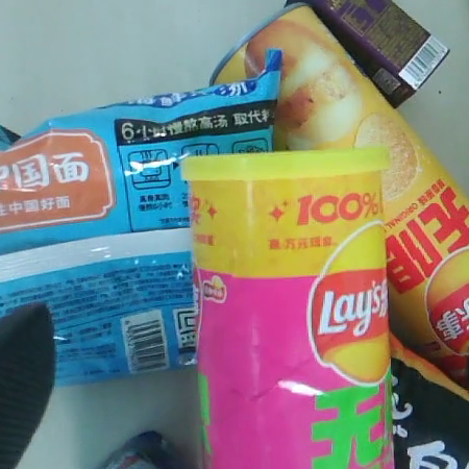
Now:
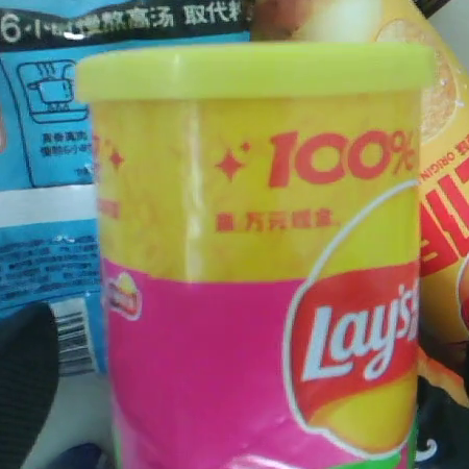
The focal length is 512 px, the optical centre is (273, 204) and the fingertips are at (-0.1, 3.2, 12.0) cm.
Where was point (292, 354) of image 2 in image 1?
[312, 319]
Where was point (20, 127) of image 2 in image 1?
[126, 192]
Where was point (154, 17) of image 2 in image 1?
[215, 121]
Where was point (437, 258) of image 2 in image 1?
[410, 279]
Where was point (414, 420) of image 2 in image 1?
[388, 370]
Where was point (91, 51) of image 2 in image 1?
[175, 143]
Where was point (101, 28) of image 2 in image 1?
[183, 130]
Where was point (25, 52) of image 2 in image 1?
[134, 145]
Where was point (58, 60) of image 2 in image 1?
[154, 149]
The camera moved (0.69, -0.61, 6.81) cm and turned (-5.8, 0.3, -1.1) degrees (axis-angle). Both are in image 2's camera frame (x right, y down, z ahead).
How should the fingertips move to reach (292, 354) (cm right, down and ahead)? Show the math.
Same point in image 1: (312, 319)
Lens distortion: small
Without the rotation = (312, 319) rotated by (5.8, -0.3, 1.1) degrees = (307, 266)
Shift in y = 266 - 354 = -88 px
Pixels from centre = 266 - 204 = 62 px
Depth = (focal length * move down - pixels from centre * move ahead) / shift = (512 * (-0.61) - 62 * 6.81) / (-88) = (-312.32 - 422.22) / (-88) = -734.54 / (-88) = 8.3 cm
Right of the camera = (x - centre x) * depth / focal length = (292 - 273) * 8.3 / 512 = 0.3 cm
Down from the camera = (y - centre y) * depth / focal length = (354 - 204) * 8.3 / 512 = 2.4 cm
From the fingertips = (right, down, depth) - fingertips = (0.3, 2.4, 8.3) - (-0.1, 3.2, 12.0) = (0.4, -0.8, -3.7) cm
Is that point where the fingertips would close? no
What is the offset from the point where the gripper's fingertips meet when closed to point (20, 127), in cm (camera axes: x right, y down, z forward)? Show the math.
Same point in image 1: (126, 192)
Lens distortion: small
Without the rotation = (126, 192) rotated by (5.8, -0.3, 1.1) degrees = (123, 137)
Shift in x = 123 - 20 = 103 px
Pixels from centre = 123 - 273 = -150 px
Depth = (focal length * move right - pixels from centre * move ahead) / shift = (512 * 0.69 - (-150) * 6.81) / 103 = (353.28 - (-1021.5)) / 103 = 1374.78 / 103 = 13.3 cm
Right of the camera = (x - centre x) * depth / focal length = (20 - 273) * 13.3 / 512 = -6.6 cm
Down from the camera = (y - centre y) * depth / focal length = (127 - 204) * 13.3 / 512 = -2.0 cm
From the fingertips = (right, down, depth) - fingertips = (-6.6, -2.0, 13.3) - (-0.1, 3.2, 12.0) = (-6.5, -5.2, 1.3) cm
Is that point where the fingertips would close? no
